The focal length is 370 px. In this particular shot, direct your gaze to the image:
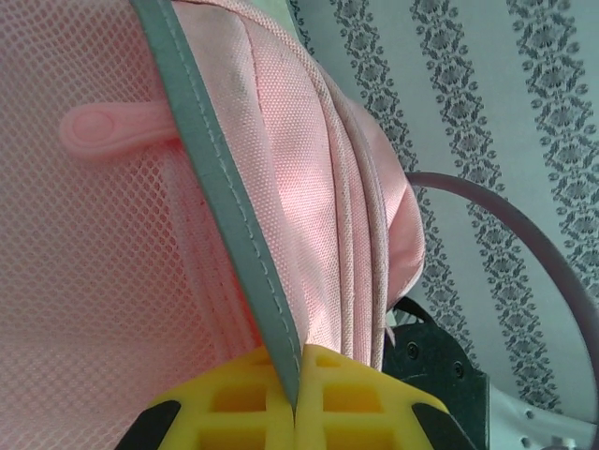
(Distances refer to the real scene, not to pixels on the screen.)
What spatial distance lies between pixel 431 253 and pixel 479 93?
31.7cm

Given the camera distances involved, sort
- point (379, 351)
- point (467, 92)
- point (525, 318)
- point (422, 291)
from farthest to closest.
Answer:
point (422, 291) > point (525, 318) > point (467, 92) > point (379, 351)

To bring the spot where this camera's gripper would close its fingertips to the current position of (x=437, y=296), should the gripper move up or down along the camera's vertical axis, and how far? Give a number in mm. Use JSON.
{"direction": "down", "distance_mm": 113}

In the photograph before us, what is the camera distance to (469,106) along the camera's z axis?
2.035 ft

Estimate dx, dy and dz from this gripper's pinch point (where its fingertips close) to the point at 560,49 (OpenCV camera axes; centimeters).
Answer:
(38.4, -29.2, 43.2)

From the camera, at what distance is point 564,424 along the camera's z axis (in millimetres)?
239

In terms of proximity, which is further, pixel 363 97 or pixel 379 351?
pixel 363 97

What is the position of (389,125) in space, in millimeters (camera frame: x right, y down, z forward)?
(187, -199, 711)

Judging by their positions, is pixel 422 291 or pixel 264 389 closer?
pixel 264 389

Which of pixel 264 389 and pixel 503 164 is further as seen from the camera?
pixel 503 164

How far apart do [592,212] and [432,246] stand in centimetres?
26.5

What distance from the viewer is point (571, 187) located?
1.896 feet

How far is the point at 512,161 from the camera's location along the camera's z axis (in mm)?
613

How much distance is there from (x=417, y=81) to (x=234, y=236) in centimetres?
67.4

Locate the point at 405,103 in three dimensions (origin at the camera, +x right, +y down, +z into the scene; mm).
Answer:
(208, -230, 679)

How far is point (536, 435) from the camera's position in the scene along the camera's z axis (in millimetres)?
231

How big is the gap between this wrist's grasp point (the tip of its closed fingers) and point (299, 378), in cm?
2.2

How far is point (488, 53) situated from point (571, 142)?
0.616 feet

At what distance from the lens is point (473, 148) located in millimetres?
640

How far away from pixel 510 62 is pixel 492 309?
45.4 centimetres

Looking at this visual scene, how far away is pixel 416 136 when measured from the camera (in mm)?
690

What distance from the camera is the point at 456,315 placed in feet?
2.555

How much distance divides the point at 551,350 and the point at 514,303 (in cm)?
11.1

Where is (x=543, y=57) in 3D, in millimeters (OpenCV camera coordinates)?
(370, -252, 539)

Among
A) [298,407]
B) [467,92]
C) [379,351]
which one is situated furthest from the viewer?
[467,92]

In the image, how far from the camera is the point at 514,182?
62.3cm

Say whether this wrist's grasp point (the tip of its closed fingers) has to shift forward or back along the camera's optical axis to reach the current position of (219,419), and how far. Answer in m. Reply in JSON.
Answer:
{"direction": "back", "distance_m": 0.034}
